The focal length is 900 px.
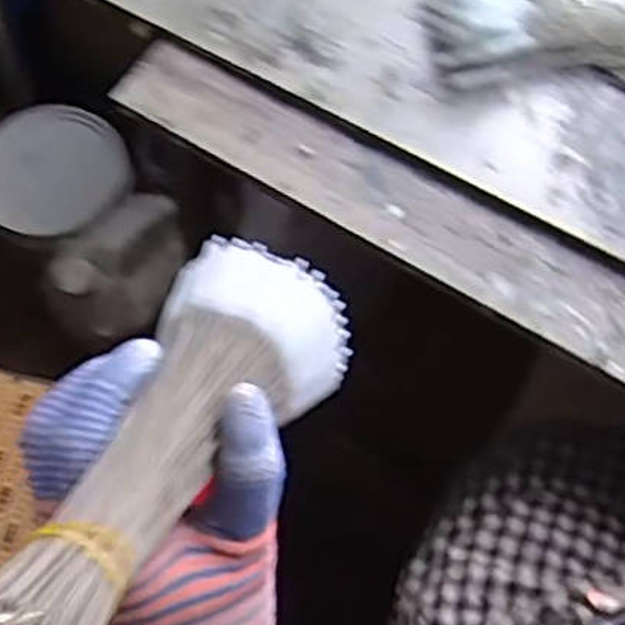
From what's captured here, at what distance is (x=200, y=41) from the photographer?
65.6 cm

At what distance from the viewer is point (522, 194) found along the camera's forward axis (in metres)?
0.62

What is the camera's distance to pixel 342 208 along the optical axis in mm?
622

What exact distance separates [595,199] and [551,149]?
0.159ft

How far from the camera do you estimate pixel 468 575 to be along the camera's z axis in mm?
619

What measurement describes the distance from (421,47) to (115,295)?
0.53 m

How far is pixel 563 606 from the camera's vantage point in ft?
1.89

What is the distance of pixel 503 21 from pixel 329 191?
0.573 ft

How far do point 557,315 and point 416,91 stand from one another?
19.2 centimetres

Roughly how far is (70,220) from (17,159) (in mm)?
117

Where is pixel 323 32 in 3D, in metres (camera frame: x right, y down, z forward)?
(0.008, -0.214, 0.665)

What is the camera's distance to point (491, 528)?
643mm

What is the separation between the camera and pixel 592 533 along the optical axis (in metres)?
0.64

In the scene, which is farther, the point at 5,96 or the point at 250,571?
the point at 5,96

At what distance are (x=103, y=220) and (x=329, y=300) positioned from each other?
759mm

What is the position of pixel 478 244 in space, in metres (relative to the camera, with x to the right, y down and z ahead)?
(0.114, -0.048, 0.617)

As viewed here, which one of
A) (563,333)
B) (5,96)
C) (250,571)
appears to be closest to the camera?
(250,571)

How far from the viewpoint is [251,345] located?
36.4 centimetres

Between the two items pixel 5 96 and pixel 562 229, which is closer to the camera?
pixel 562 229

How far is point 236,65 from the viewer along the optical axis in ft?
2.14

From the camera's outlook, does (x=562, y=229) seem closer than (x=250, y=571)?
No

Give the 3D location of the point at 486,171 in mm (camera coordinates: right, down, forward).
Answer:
(123, -100, 629)

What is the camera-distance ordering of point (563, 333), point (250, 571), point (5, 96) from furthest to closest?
point (5, 96)
point (563, 333)
point (250, 571)
